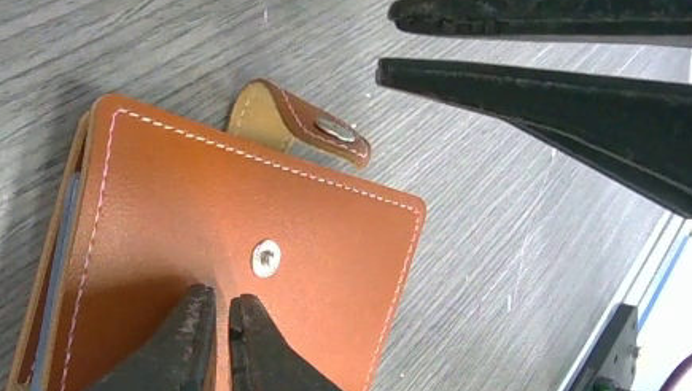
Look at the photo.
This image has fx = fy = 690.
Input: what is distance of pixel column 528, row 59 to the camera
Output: Roughly 30.6 centimetres from the viewpoint.
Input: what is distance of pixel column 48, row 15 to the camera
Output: Roughly 12.4 centimetres from the viewpoint.
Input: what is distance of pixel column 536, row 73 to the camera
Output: Roughly 13.0 centimetres from the viewpoint.
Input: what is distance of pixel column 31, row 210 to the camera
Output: Roughly 12.5 centimetres from the viewpoint.
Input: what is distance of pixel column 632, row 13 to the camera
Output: Roughly 11.4 centimetres from the viewpoint.
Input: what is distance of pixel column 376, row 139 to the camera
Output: Roughly 22.5 centimetres from the viewpoint.
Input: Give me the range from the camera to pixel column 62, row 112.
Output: Estimated at 12.8 centimetres.
